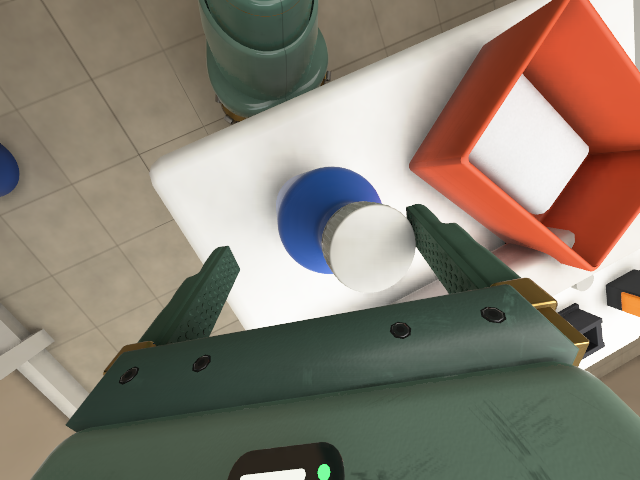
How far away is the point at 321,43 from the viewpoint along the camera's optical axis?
2.998 ft

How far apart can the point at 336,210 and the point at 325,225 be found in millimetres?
12

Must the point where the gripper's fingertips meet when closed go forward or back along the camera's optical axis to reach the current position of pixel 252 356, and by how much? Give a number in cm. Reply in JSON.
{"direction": "back", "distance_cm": 9.3}

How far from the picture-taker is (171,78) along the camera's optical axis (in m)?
1.06

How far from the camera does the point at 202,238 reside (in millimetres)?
361

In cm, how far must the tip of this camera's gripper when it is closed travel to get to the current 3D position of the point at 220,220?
25.5

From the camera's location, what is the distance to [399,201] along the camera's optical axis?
406 mm

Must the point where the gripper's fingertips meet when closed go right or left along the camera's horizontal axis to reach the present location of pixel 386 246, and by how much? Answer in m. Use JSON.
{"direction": "right", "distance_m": 0.038}

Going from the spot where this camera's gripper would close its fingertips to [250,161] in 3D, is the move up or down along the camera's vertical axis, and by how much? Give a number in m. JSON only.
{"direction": "up", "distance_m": 0.113}

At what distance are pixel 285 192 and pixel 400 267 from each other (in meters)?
0.12

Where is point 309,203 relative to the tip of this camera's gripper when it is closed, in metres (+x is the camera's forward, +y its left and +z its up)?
(0.033, 0.007, 0.028)

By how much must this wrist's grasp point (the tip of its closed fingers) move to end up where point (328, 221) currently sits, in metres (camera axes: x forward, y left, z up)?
(-0.010, -0.007, 0.011)

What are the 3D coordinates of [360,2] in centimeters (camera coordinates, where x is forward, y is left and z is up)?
(113.3, -19.0, 111.4)

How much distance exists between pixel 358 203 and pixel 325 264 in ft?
0.24

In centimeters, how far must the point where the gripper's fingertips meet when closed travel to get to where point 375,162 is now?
27.6

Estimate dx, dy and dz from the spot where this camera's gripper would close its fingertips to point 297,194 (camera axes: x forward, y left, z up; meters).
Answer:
(0.043, 0.017, 0.037)

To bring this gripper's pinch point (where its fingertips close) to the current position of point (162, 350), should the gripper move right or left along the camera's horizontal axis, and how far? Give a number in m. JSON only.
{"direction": "left", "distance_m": 0.043}

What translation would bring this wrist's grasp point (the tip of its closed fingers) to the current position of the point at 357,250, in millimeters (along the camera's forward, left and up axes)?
(-24, -21, -6)

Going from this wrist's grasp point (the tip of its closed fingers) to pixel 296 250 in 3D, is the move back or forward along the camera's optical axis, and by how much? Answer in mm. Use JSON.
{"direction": "forward", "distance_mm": 51}

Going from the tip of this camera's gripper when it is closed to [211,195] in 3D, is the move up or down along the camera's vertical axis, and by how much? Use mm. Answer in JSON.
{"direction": "up", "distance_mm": 64}
